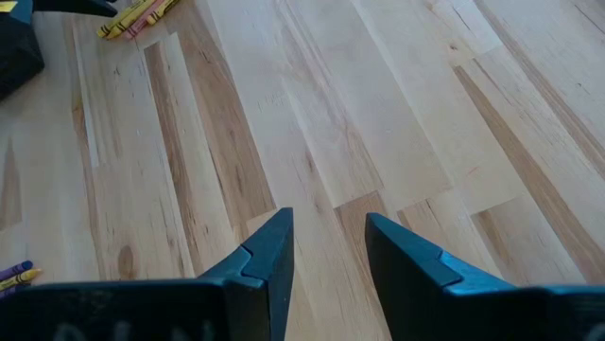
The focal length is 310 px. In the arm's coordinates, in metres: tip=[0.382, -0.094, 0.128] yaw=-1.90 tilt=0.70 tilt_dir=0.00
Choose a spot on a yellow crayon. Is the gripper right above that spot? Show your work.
Yellow crayon: pixel (25, 276)
Going straight down, the gripper lands at: (369, 245)
Gap right in the picture ≈ -0.332 m
Gap up in the picture ≈ -0.027 m
Picture right, in the arm's axes = (cos(yaw), sin(yaw)) = (cos(-1.90), sin(-1.90)) = (-0.323, -0.946)
Picture up, in the arm's axes = (-sin(yaw), cos(yaw)) = (0.946, -0.323)
Move = gap right · picture right + gap up · picture up = -0.332 · (-0.323, -0.946) + (-0.027) · (0.946, -0.323) = (0.082, 0.323) m
Goal = tip + move = (0.382, -0.094) + (0.082, 0.323) = (0.464, 0.229) m
Distance to move = √(0.082² + 0.323²) = 0.333 m
Lined up (within 0.02 m)? 0.333 ≥ 0.02, so no
